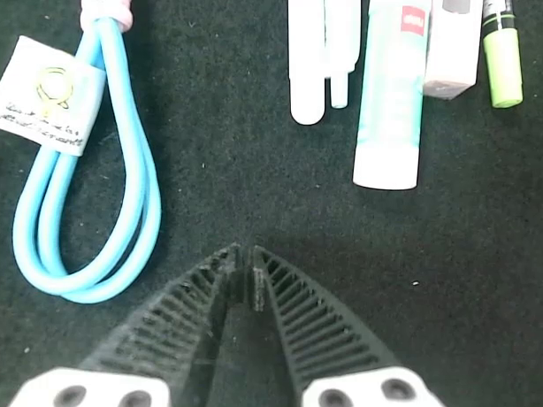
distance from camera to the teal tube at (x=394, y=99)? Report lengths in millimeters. approximately 134 millimeters
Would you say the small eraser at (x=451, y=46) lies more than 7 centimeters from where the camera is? yep
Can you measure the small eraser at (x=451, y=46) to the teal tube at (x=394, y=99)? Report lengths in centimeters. approximately 2.8 centimeters
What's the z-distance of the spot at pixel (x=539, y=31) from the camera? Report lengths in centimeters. approximately 15.4 centimeters
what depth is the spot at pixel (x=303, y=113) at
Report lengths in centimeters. approximately 14.1 centimeters
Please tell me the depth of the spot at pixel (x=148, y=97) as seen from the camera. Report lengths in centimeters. approximately 14.8 centimeters
